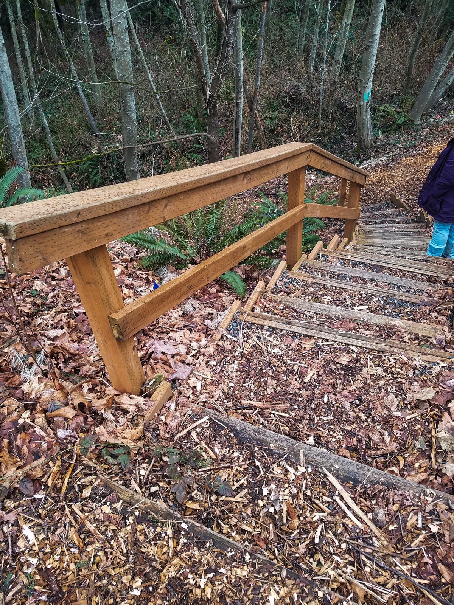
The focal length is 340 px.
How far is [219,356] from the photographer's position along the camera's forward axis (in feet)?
7.71

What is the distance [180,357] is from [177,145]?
36.7ft

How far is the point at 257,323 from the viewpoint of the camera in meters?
2.69

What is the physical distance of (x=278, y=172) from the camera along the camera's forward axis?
2857mm

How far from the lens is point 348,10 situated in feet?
39.7

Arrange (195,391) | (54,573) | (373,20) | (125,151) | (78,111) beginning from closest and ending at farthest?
(54,573) → (195,391) → (125,151) → (373,20) → (78,111)

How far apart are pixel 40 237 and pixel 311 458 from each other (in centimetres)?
151

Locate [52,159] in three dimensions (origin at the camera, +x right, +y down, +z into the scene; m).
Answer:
(-6.08, -4.97, 11.89)

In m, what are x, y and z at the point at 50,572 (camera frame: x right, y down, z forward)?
(-0.62, 0.94, 1.19)

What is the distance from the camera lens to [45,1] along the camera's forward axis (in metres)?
13.6

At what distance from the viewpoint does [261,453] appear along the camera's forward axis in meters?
1.67

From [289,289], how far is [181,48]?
43.5 ft

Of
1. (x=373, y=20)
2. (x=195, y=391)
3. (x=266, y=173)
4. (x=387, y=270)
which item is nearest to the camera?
(x=195, y=391)

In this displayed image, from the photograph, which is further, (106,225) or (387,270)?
(387,270)

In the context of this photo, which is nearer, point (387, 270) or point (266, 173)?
point (266, 173)

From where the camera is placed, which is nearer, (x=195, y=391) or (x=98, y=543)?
(x=98, y=543)

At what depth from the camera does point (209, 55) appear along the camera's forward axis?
516 inches

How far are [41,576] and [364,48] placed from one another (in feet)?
52.9

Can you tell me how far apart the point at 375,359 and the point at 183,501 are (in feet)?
5.05

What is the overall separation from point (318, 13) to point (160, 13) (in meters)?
8.31

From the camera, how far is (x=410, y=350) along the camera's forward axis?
2352 millimetres

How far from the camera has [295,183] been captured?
11.3 ft

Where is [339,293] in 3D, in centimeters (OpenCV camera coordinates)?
(115, -9, 348)
